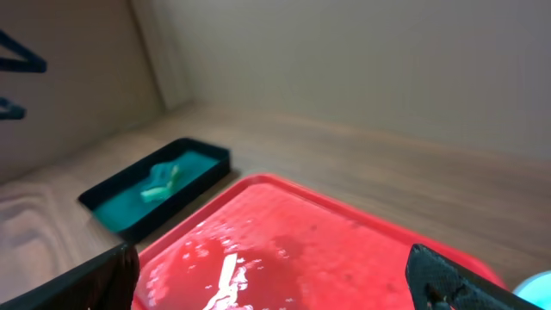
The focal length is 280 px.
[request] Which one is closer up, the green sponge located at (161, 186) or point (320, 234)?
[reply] Point (320, 234).
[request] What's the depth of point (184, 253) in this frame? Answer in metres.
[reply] 0.419 metres.
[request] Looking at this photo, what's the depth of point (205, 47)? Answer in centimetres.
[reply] 89.8 centimetres.
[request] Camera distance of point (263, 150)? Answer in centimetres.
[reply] 65.5 centimetres.
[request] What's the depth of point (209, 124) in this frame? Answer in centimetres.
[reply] 84.0 centimetres.
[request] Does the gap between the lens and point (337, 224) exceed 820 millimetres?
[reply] Nope.
